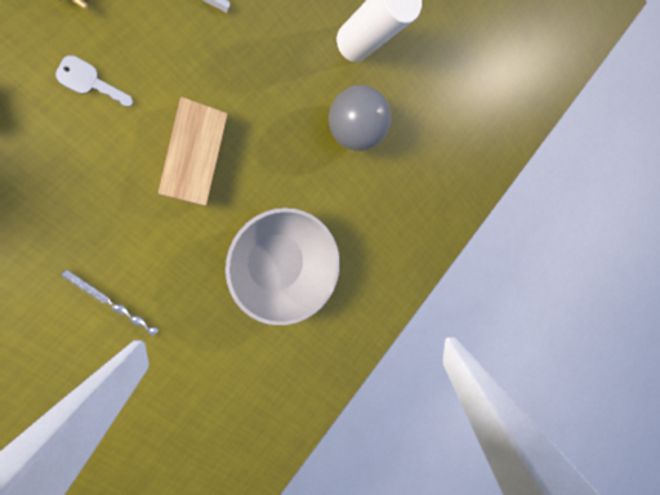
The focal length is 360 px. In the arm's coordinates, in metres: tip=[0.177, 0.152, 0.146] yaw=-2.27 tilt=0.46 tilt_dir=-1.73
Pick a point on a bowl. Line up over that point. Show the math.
Bowl: pixel (282, 266)
Going straight down, the gripper lands at: (217, 265)
Error right in the picture ≈ 0.059 m
Error up in the picture ≈ -0.005 m
Picture right, in the arm's axes = (cos(yaw), sin(yaw)) = (cos(-2.27), sin(-2.27)) = (-0.644, -0.765)
Picture up, in the arm's axes = (-sin(yaw), cos(yaw)) = (0.765, -0.644)
Move = error right × picture right + error up × picture up = 0.059 × (-0.644, -0.765) + (-0.005) × (0.765, -0.644) = (-0.042, -0.042) m
New position = tip + move = (0.177, 0.152) + (-0.042, -0.042) = (0.135, 0.110) m
Distance to move = √((-0.042)² + (-0.042)²) = 0.059 m
Already lined up (within 0.02 m)? 0.059 ≥ 0.02, so no
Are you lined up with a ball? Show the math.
Ball: pixel (360, 117)
Going straight down, the gripper lands at: (217, 265)
Error right in the picture ≈ 0.115 m
Error up in the picture ≈ 0.124 m
Picture right, in the arm's axes = (cos(yaw), sin(yaw)) = (cos(-2.27), sin(-2.27)) = (-0.644, -0.765)
Picture up, in the arm's axes = (-sin(yaw), cos(yaw)) = (0.765, -0.644)
Move = error right × picture right + error up × picture up = 0.115 × (-0.644, -0.765) + 0.124 × (0.765, -0.644) = (0.021, -0.168) m
New position = tip + move = (0.177, 0.152) + (0.021, -0.168) = (0.198, -0.016) m
Distance to move = √(0.021² + (-0.168)²) = 0.169 m
Lined up (within 0.02 m)? 0.169 ≥ 0.02, so no
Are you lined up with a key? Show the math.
Key: pixel (87, 80)
Going straight down, the gripper lands at: (217, 265)
Error right in the picture ≈ -0.087 m
Error up in the picture ≈ 0.144 m
Picture right, in the arm's axes = (cos(yaw), sin(yaw)) = (cos(-2.27), sin(-2.27)) = (-0.644, -0.765)
Picture up, in the arm's axes = (-sin(yaw), cos(yaw)) = (0.765, -0.644)
Move = error right × picture right + error up × picture up = -0.087 × (-0.644, -0.765) + 0.144 × (0.765, -0.644) = (0.166, -0.026) m
New position = tip + move = (0.177, 0.152) + (0.166, -0.026) = (0.343, 0.126) m
Distance to move = √(0.166² + (-0.026)²) = 0.168 m
Lined up (within 0.02 m)? 0.168 ≥ 0.02, so no
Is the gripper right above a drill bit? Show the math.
Drill bit: pixel (106, 299)
Going straight down, the gripper lands at: (217, 265)
Error right in the picture ≈ -0.085 m
Error up in the picture ≈ -0.020 m
Picture right, in the arm's axes = (cos(yaw), sin(yaw)) = (cos(-2.27), sin(-2.27)) = (-0.644, -0.765)
Picture up, in the arm's axes = (-sin(yaw), cos(yaw)) = (0.765, -0.644)
Move = error right × picture right + error up × picture up = -0.085 × (-0.644, -0.765) + (-0.020) × (0.765, -0.644) = (0.039, 0.078) m
New position = tip + move = (0.177, 0.152) + (0.039, 0.078) = (0.216, 0.230) m
Distance to move = √(0.039² + 0.078²) = 0.087 m
Lined up (within 0.02 m)? 0.087 ≥ 0.02, so no
